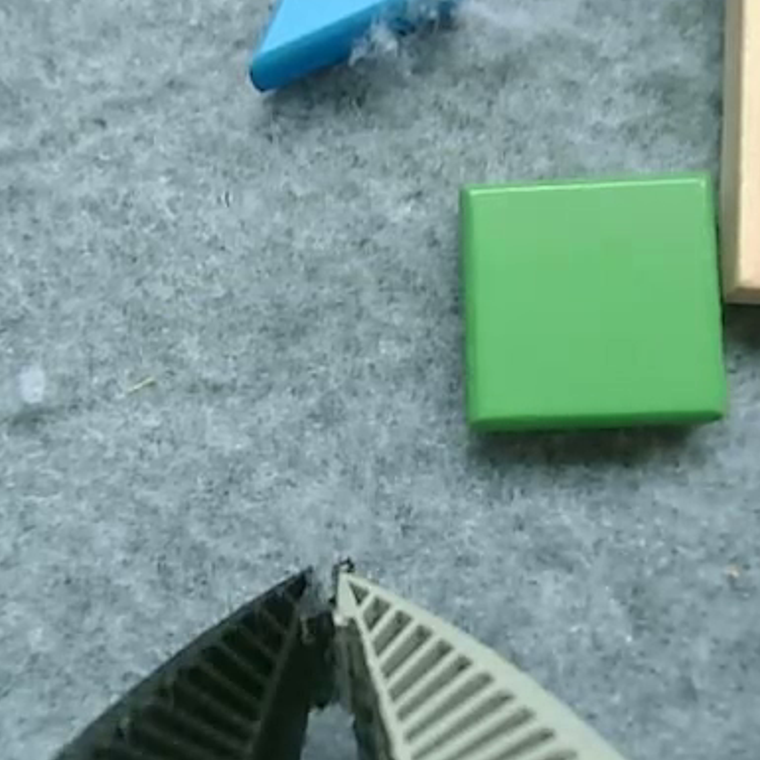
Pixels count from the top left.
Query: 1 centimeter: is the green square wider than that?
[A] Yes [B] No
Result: A
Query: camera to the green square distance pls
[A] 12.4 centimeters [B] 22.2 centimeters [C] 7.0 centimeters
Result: A
